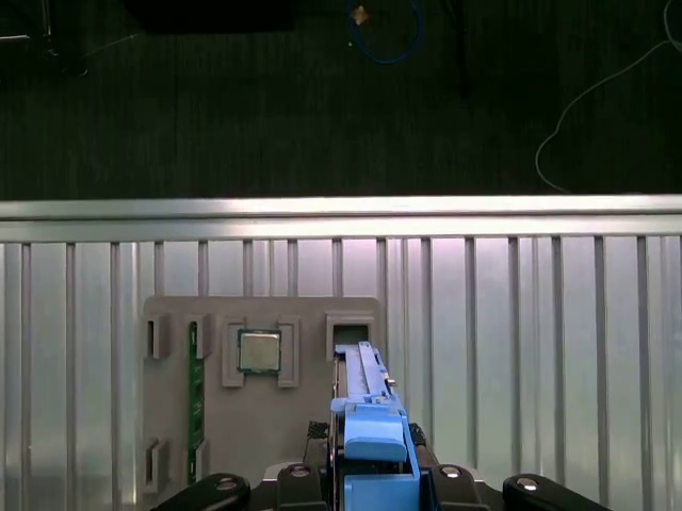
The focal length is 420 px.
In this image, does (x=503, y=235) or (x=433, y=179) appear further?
(x=433, y=179)

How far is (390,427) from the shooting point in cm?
12.8

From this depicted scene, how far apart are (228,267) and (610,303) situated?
0.347 metres

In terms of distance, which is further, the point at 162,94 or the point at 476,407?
the point at 162,94

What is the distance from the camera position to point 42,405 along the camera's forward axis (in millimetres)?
368

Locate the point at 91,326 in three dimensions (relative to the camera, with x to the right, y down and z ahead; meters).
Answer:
(-0.222, 0.059, 0.370)

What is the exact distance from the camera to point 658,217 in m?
0.384

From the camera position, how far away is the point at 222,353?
1.170 feet

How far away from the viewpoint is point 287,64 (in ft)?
3.930

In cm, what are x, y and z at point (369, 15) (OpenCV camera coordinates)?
(8.1, -70.8, 120.7)

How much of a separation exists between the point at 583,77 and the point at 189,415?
4.573ft

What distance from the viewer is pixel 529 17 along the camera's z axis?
1.230 meters

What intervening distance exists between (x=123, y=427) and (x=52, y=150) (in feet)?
3.678

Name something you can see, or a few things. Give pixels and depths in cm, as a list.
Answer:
- memory stick (194, 384): 34.6 cm
- processor chip (258, 349): 35.3 cm

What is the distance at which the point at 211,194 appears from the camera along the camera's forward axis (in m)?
1.189

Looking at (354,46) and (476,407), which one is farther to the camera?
(354,46)

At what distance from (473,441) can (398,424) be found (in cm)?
28.9

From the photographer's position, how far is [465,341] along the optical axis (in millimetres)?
378
